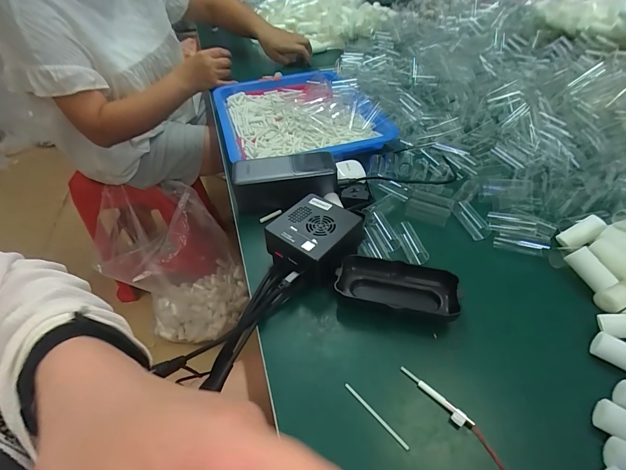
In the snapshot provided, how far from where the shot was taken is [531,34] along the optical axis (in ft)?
2.921

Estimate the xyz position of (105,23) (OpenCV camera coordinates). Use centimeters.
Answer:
(-44.3, -45.2, 69.1)

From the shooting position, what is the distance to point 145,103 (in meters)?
0.749

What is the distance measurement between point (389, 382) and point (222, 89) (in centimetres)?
62.6

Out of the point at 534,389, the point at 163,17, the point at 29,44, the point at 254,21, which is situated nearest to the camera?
the point at 534,389

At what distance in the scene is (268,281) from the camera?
0.331 meters

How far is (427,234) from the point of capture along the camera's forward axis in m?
0.384

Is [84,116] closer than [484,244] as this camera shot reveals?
No

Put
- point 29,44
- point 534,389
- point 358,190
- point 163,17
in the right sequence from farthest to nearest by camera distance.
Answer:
point 163,17 > point 29,44 > point 358,190 > point 534,389

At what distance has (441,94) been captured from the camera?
62.3cm

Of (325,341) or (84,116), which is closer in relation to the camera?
(325,341)

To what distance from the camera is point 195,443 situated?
0.112m

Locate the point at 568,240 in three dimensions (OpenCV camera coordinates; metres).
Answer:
(0.270, 0.006, 0.342)

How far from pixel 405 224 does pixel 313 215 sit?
0.356 feet

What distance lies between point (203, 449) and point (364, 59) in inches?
32.23

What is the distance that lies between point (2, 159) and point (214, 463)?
251.3 cm

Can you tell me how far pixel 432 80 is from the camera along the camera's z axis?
0.650 meters

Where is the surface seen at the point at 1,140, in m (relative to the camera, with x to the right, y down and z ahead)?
(-1.763, -0.534, 1.830)

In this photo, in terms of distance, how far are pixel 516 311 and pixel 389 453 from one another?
0.179 m

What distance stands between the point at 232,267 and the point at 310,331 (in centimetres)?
91.1

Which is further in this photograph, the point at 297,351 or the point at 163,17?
the point at 163,17

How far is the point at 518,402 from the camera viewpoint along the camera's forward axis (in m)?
0.254

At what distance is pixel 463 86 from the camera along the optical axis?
2.088 ft
